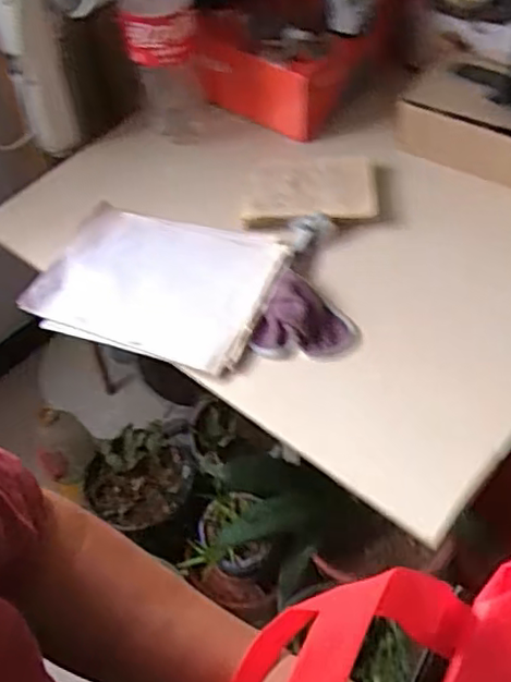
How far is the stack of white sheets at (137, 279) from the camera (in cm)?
93.7
